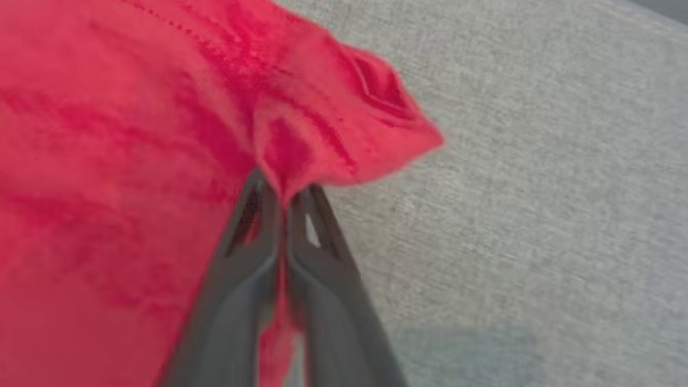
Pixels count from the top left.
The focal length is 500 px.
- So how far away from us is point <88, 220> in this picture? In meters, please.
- 0.129 m.
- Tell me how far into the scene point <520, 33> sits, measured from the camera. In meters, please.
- 0.171 m.
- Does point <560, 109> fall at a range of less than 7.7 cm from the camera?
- No.
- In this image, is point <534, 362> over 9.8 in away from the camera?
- No.
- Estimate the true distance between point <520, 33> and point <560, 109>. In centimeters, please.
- 2.8 cm.
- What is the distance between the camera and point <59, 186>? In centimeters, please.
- 12.8 cm.
